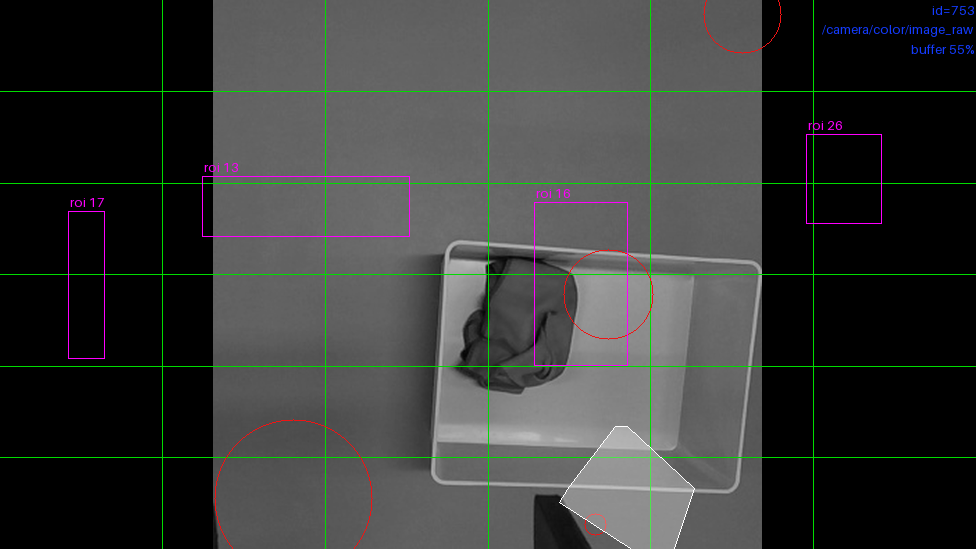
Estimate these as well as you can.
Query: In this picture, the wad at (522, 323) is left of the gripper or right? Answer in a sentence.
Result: For the wad at (522, 323), it's right.
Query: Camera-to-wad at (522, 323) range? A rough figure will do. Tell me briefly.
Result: 584mm, roughly.
